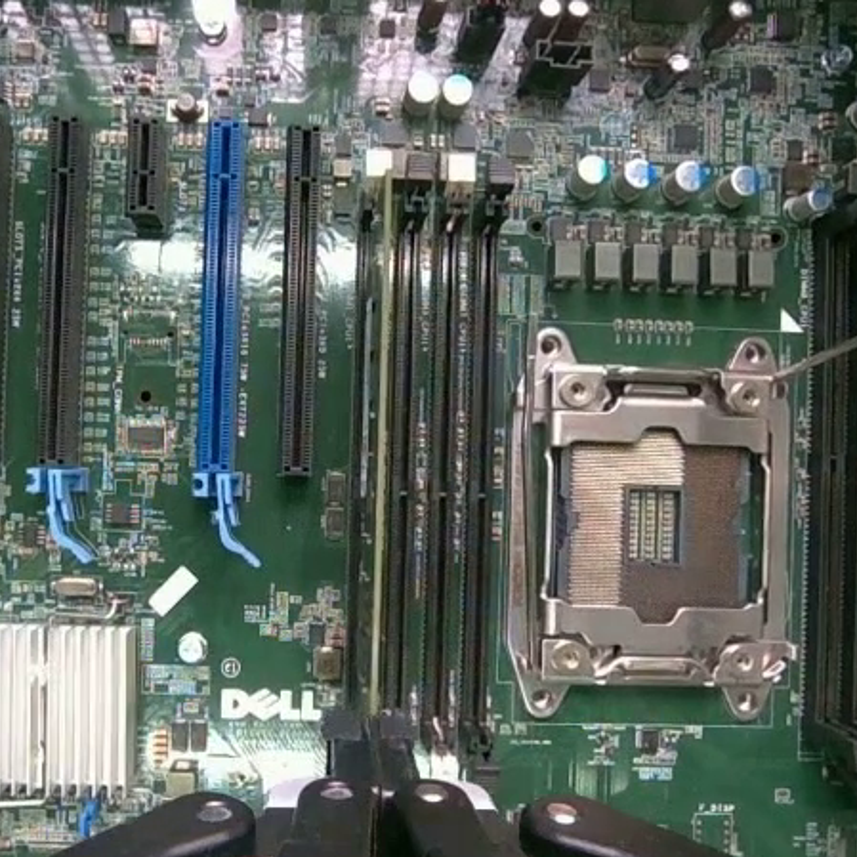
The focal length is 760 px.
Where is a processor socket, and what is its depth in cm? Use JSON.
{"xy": [649, 476], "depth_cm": 19.8}
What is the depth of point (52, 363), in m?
0.194
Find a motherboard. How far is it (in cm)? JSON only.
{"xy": [373, 329], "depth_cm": 19.7}
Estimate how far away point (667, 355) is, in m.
0.202
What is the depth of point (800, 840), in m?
0.202
